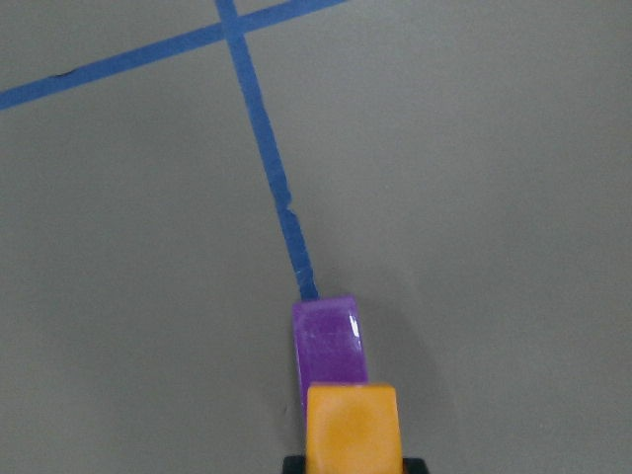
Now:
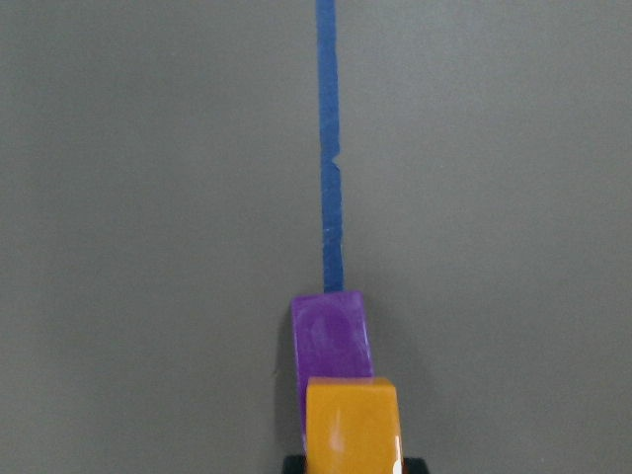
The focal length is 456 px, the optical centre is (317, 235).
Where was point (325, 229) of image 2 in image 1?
[296, 271]
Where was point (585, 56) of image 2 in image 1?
[493, 49]
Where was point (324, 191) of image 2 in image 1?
[287, 237]
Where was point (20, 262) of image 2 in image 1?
[41, 368]
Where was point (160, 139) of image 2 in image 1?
[131, 229]
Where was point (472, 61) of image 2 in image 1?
[390, 83]
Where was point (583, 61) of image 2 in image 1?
[492, 54]
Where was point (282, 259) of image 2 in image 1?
[266, 307]
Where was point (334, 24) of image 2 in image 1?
[257, 82]
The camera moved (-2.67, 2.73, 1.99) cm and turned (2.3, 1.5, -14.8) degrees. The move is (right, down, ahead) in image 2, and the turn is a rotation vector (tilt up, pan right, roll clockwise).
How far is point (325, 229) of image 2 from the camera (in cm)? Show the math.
Same point in image 1: (296, 271)
Lens distortion: small
Corrected for the turn = (296, 271) rotated by (-2.3, -1.5, 14.8) degrees = (273, 281)
Parallax in x = 273 - 325 = -52 px
Pixels from centre = 273 - 317 = -44 px
Depth = (focal length · move right - pixels from centre · move ahead) / parallax = (456 · (-2.67) - (-44) · 1.99) / (-52) = (-1217.52 - (-87.56)) / (-52) = -1129.96 / (-52) = 21.7 cm
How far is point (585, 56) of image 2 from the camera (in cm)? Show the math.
Same point in image 1: (493, 49)
Lens distortion: small
Corrected for the turn = (493, 49) rotated by (-2.3, -1.5, 14.8) degrees = (516, 120)
Parallax in x = 516 - 585 = -69 px
Pixels from centre = 516 - 317 = 199 px
Depth = (focal length · move right - pixels from centre · move ahead) / parallax = (456 · (-2.67) - 199 · 1.99) / (-69) = (-1217.52 - 396.01) / (-69) = -1613.53 / (-69) = 23.4 cm
